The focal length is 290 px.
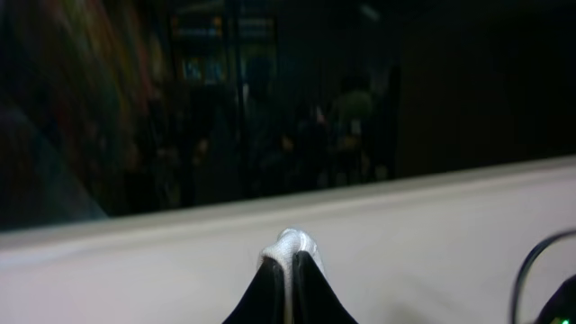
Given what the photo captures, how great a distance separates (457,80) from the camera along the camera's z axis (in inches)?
36.78

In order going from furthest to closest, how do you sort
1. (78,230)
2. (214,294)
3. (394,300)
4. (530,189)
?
(530,189)
(394,300)
(214,294)
(78,230)

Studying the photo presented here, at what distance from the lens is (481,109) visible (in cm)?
96.4

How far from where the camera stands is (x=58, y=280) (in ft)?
1.291

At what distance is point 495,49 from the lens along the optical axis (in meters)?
0.936

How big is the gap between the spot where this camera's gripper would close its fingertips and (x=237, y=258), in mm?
384

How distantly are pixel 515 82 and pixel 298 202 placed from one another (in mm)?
947

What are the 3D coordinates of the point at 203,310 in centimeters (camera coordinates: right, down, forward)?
(-13.6, 23.2, 45.6)

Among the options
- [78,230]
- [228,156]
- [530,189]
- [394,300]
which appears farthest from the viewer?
[228,156]

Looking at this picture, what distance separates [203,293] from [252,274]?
0.259 ft

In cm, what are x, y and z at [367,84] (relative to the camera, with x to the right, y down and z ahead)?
(23.4, -23.8, 88.5)

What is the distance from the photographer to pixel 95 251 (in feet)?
1.312

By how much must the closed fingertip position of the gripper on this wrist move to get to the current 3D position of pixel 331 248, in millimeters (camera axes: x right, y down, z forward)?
(70, 111, 397)

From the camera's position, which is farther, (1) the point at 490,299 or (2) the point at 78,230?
(1) the point at 490,299

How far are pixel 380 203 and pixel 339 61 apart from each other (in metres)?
0.508

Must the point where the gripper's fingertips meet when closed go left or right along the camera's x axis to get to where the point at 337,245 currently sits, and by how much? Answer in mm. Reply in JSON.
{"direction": "right", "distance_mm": 80}

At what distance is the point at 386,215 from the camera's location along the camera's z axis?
1.668 feet

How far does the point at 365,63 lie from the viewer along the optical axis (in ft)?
2.864

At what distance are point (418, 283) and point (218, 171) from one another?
1.744 feet

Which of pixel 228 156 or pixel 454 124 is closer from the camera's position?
pixel 228 156

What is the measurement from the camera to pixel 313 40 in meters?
0.830

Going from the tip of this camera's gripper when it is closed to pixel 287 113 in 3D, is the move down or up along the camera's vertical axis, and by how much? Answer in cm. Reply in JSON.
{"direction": "up", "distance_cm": 17.4}

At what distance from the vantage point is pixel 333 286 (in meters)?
0.509

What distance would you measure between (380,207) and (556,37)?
0.994 metres

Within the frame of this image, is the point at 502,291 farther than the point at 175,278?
Yes

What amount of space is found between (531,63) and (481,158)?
353 mm

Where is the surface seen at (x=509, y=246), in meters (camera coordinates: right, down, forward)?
(0.454, 0.173, 0.598)
